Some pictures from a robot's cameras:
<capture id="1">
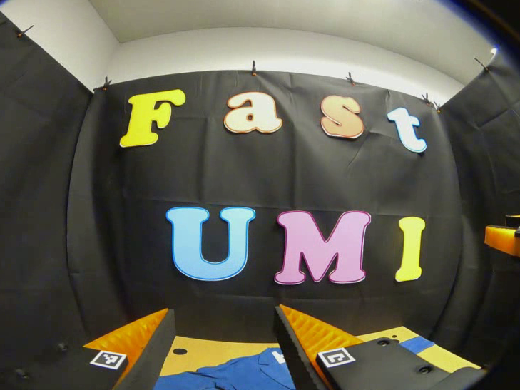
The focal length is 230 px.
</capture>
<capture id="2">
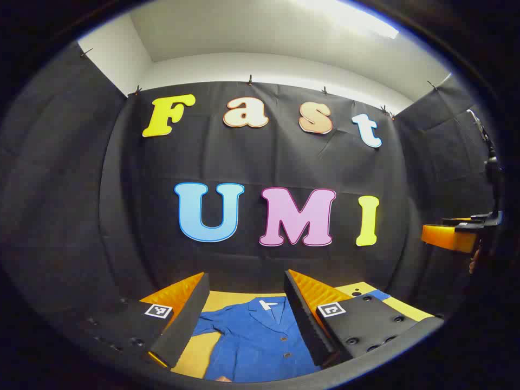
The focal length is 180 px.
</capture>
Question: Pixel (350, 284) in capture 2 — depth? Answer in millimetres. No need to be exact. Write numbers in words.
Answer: Seven hundred sixty-five millimetres.

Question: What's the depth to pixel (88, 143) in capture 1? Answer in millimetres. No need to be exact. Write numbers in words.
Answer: Eight hundred fifteen millimetres.

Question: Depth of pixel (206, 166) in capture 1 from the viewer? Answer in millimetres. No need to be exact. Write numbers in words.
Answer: Eight hundred sixty-one millimetres.

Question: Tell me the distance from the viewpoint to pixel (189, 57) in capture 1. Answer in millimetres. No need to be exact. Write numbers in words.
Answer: One thousand thirteen millimetres.

